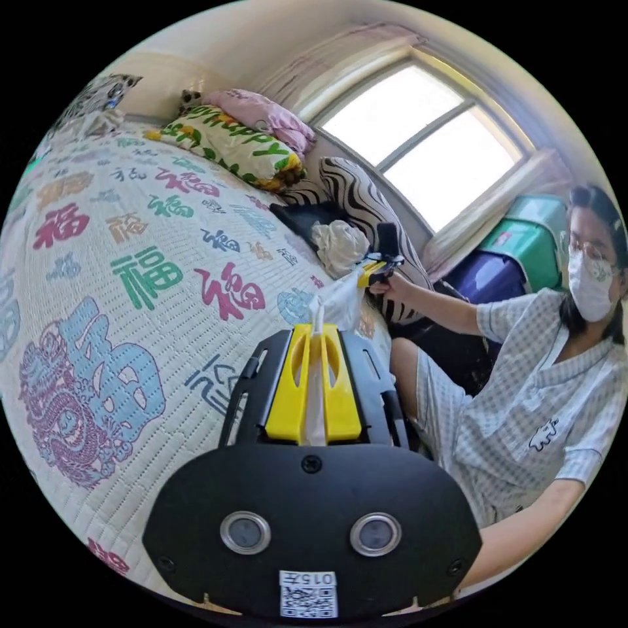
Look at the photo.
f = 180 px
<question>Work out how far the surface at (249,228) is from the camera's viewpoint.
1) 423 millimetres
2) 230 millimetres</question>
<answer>1</answer>
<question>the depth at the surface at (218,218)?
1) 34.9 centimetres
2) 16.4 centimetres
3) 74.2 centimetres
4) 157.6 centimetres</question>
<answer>1</answer>
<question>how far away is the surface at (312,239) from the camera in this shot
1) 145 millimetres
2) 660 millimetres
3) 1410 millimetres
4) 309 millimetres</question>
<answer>2</answer>
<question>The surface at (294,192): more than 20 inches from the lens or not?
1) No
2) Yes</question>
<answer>2</answer>
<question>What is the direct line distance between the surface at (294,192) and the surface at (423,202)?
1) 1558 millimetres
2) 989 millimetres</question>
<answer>2</answer>
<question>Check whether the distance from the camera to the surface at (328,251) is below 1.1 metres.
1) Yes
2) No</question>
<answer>1</answer>
